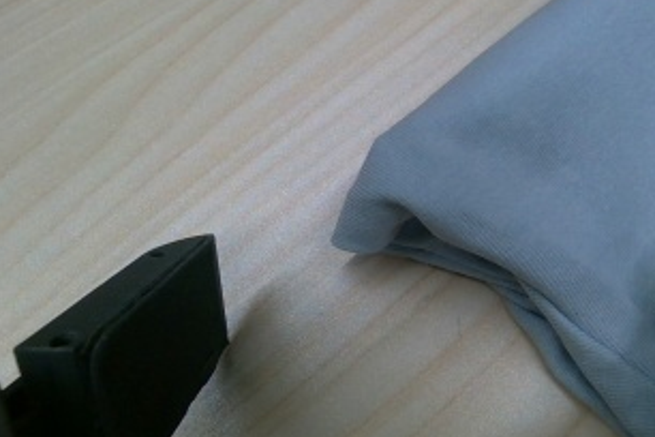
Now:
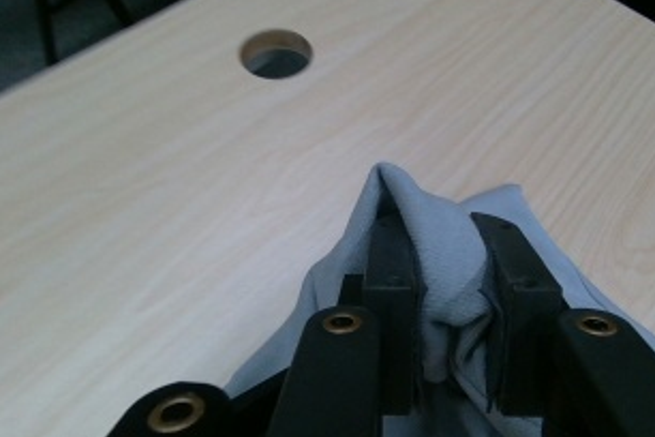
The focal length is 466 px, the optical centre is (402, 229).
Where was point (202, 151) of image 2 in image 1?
out of view
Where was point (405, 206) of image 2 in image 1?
moved
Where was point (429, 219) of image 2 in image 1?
moved
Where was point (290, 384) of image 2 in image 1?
on the gripper
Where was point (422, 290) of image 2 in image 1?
on the gripper
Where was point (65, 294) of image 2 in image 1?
out of view
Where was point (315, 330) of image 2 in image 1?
on the gripper
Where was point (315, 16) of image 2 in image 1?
out of view
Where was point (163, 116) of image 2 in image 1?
out of view
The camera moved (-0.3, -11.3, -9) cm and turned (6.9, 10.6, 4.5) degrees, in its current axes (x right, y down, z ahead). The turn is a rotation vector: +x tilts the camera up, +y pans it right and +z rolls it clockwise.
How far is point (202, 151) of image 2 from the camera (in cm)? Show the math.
Match in image 1: out of view, so can't triangulate
Estimated depth ≈ 27.9 cm
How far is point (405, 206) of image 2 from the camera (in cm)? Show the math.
Match in image 1: it moved, so can't triangulate
Estimated depth ≈ 9.8 cm
